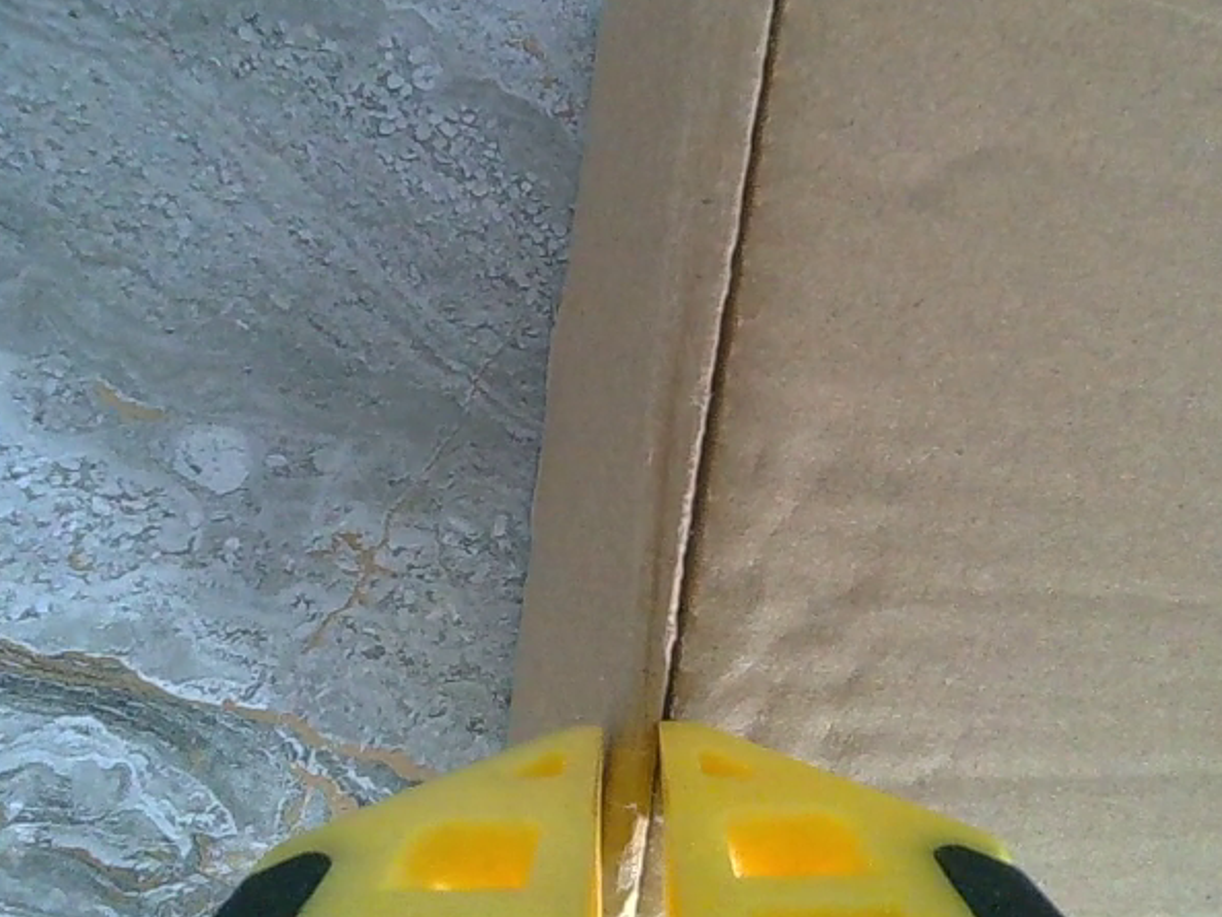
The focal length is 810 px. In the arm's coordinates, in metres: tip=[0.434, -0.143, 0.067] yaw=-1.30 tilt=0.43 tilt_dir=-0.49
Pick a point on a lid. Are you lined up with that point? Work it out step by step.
Lid: at (975, 425)
Spot straight below the gripper: (555, 656)
Error right in the image: about 0.082 m
Error up in the image: about 0.034 m
Image right, in the arm's axes = (cos(yaw), sin(yaw)) = (cos(-1.30), sin(-1.30)) = (0.267, -0.964)
Image up, in the arm's axes = (-sin(yaw), cos(yaw)) = (0.964, 0.267)
Move = error right * image right + error up * image up = 0.082 * (0.267, -0.964) + 0.034 * (0.964, 0.267) = (0.055, -0.070) m
New position = tip + move = (0.434, -0.143) + (0.055, -0.070) = (0.489, -0.213) m
Length of the move = sqrt(0.055^2 + (-0.070)^2) = 0.089 m
Lined up (within 0.02 m)? 0.089 >= 0.02, so no
